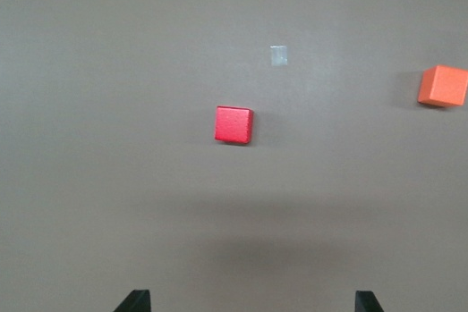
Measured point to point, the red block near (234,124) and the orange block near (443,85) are 30.0 cm apart.
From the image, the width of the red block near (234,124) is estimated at 5.4 cm.
